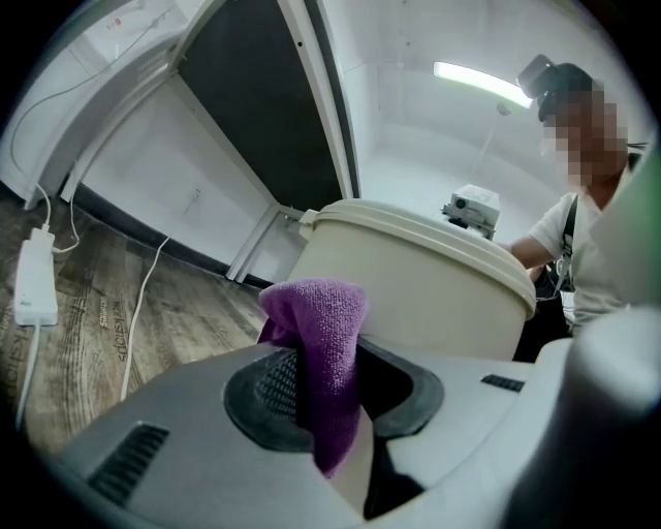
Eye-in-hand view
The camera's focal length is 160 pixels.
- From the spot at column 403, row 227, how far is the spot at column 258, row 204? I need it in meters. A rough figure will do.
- Approx. 1.22 meters.
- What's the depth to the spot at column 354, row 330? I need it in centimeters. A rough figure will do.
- Approx. 8 centimeters.
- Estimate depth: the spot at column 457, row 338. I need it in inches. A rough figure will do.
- Approx. 4 inches.
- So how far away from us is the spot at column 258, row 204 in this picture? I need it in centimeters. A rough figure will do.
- Approx. 109 centimeters.
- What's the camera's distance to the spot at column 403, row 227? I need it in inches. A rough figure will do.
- Approx. 4 inches.
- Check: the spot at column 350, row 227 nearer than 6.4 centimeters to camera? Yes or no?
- No.
